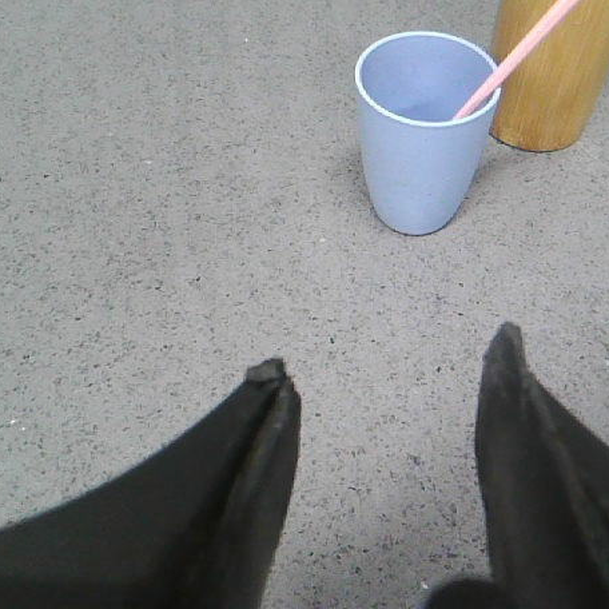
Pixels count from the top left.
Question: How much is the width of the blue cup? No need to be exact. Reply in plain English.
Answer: From the image, the width of the blue cup is estimated at 0.07 m.

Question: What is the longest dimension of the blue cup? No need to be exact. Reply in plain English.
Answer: In real life, the blue cup is about 0.12 m long.

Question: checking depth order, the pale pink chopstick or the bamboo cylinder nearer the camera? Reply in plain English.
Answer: Comparing the pale pink chopstick with the bamboo cylinder, the nearer to the camera is the pale pink chopstick.

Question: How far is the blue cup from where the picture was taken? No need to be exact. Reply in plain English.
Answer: The blue cup has a depth from the camera of 0.39 m.

